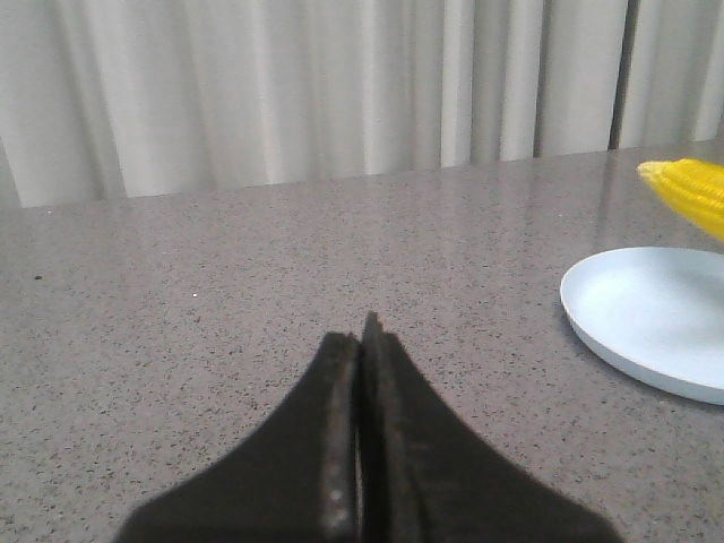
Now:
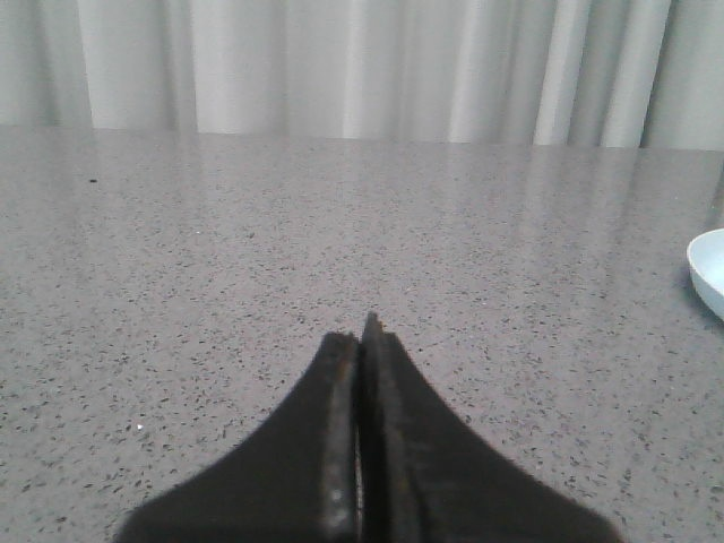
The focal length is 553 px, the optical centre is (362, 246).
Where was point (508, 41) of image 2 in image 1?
[405, 76]
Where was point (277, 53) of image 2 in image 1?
[193, 113]
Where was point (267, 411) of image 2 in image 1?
hidden
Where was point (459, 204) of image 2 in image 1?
[380, 247]
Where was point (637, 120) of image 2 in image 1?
[528, 131]
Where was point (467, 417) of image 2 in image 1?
hidden
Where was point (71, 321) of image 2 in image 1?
[53, 437]
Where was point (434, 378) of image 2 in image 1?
hidden
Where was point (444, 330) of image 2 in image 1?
hidden
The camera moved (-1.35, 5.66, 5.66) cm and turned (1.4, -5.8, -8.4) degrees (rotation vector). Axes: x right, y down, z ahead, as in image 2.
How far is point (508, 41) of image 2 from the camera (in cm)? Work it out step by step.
In image 1: (405, 76)
Lens distortion: small
Without the rotation = (405, 76) rotated by (-1.4, 5.8, 8.4) degrees = (485, 100)
Shift in y = 100 - 41 = 59 px
Pixels from centre = 100 - 246 = -146 px
Depth = (focal length * move down - pixels from centre * move ahead) / shift = (553 * 5.66 - (-146) * 5.66) / 59 = (3129.98 - (-826.36)) / 59 = 3956.34 / 59 = 67.1 cm
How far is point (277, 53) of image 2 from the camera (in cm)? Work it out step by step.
In image 1: (193, 113)
Lens distortion: small
Without the rotation = (193, 113) rotated by (-1.4, 5.8, 8.4) degrees = (273, 112)
Shift in y = 112 - 53 = 59 px
Pixels from centre = 112 - 246 = -134 px
Depth = (focal length * move down - pixels from centre * move ahead) / shift = (553 * 5.66 - (-134) * 5.66) / 59 = (3129.98 - (-758.44)) / 59 = 3888.42 / 59 = 65.9 cm
